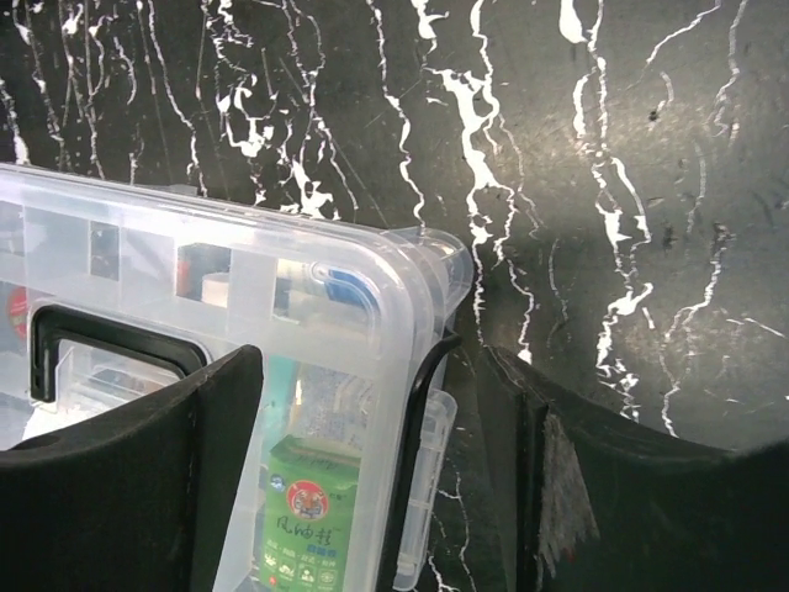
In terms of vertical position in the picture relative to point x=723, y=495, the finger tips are further up.
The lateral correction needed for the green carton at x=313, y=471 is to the left.
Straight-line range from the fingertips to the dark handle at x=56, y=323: 12.0 cm.
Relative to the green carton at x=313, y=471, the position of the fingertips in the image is higher.
